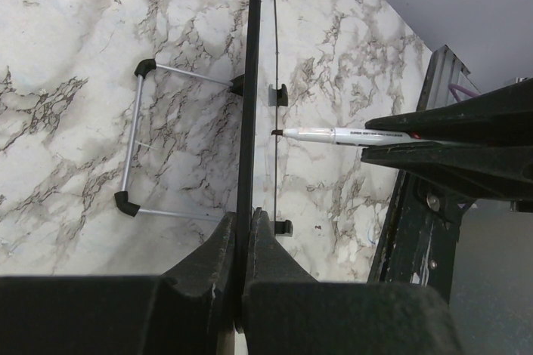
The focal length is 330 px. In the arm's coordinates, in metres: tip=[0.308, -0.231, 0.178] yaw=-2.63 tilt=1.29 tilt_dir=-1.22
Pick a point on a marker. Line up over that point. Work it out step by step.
Marker: pixel (339, 136)
Going straight down, the gripper lands at: (162, 262)
Offset right in the image ≈ 0.053 m
Offset up in the image ≈ 0.052 m
Image right, in the arm's axes = (cos(yaw), sin(yaw)) = (cos(-2.63), sin(-2.63)) = (-0.872, -0.490)
Image up, in the arm's axes = (-sin(yaw), cos(yaw)) = (0.490, -0.872)
Move = offset right × image right + offset up × image up = 0.053 × (-0.872, -0.490) + 0.052 × (0.490, -0.872) = (-0.021, -0.071) m
Target = tip + move = (0.308, -0.231) + (-0.021, -0.071) = (0.287, -0.302) m
Distance to move = √((-0.021)² + (-0.071)²) = 0.074 m
Lined up before the move (within 0.02 m)? 0.074 ≥ 0.02, so no
